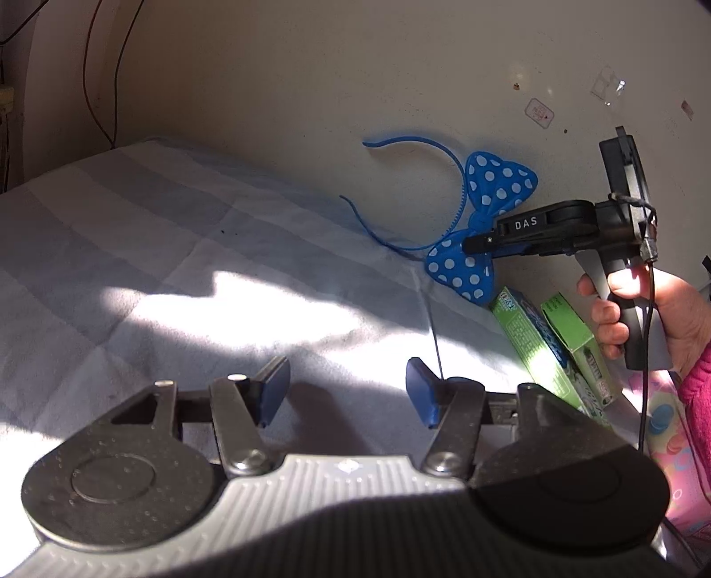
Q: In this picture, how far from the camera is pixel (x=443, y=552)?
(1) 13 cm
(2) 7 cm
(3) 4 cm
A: (3)
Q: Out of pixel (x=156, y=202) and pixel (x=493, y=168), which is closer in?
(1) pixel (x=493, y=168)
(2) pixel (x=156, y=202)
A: (2)
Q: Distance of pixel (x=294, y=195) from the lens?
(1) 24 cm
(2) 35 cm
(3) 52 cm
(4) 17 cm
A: (2)
